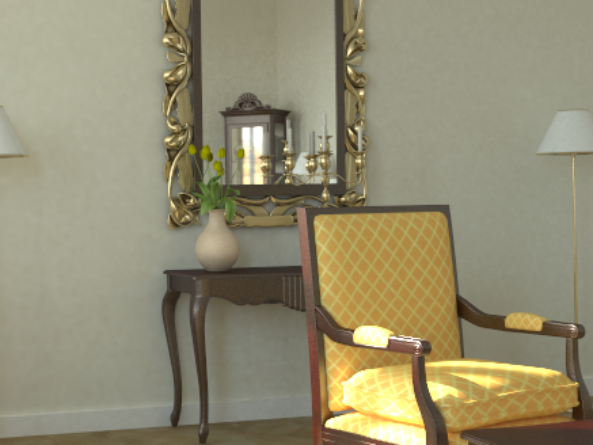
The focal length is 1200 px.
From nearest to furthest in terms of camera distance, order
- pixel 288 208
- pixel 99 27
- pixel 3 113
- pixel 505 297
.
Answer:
pixel 3 113 < pixel 99 27 < pixel 288 208 < pixel 505 297

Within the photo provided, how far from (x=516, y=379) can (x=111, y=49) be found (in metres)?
2.88

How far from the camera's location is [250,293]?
5.55 meters

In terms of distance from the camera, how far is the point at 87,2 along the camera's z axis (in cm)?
576

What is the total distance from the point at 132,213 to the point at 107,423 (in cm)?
103

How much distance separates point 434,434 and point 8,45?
3.07 m

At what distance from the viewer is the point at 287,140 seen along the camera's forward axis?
613 cm

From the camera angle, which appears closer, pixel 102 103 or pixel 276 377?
pixel 102 103

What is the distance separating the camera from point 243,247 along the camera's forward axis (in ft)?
20.0

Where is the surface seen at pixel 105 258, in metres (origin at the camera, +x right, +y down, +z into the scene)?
(-0.93, 0.18, 5.81)

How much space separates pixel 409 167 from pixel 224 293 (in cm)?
146

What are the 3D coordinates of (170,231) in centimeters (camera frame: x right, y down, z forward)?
(-63, 4, 594)

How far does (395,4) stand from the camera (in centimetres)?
641

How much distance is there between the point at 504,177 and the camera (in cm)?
668

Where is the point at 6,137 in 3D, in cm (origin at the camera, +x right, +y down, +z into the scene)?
(-127, -37, 517)

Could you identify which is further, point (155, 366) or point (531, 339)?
point (531, 339)

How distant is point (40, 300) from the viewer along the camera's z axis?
569 centimetres

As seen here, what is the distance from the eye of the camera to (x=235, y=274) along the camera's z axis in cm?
551

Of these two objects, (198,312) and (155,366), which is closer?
(198,312)

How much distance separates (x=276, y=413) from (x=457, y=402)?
265 cm

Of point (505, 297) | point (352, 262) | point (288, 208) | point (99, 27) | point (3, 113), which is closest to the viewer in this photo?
point (352, 262)

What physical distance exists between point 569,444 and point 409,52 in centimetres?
362

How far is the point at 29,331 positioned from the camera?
223 inches
